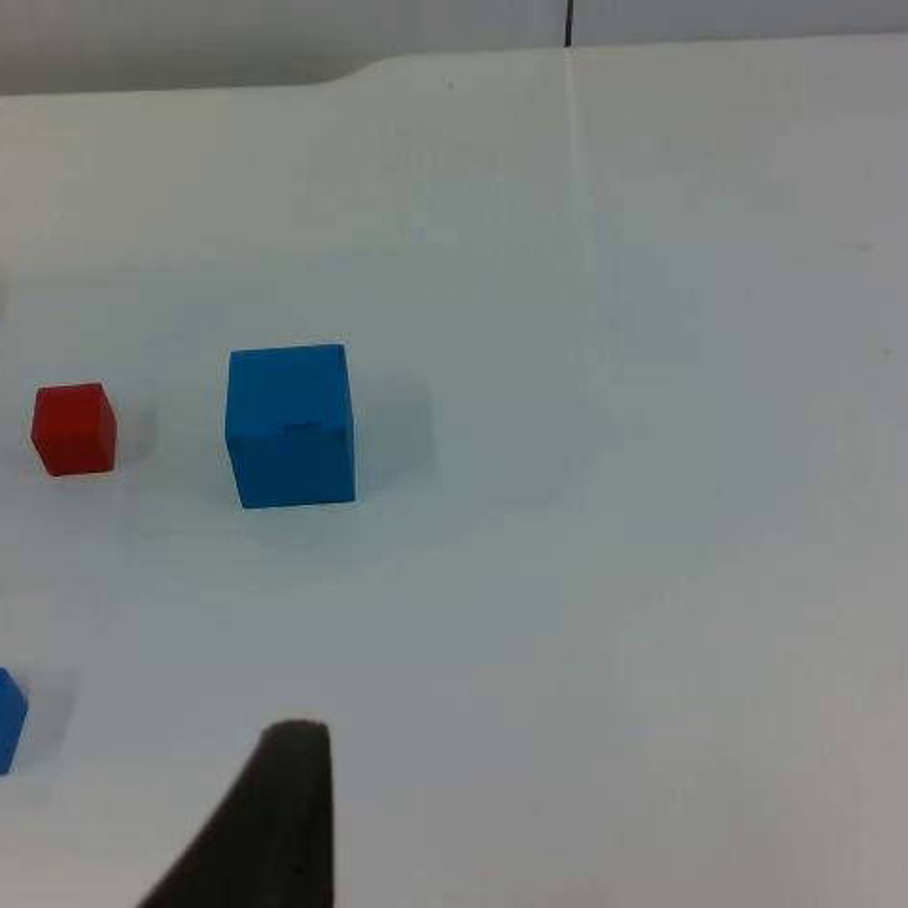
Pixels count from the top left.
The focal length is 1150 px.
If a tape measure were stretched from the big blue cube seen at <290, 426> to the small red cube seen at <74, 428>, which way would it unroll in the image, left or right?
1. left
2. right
1
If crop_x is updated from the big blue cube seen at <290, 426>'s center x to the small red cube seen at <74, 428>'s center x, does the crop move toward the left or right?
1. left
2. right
1
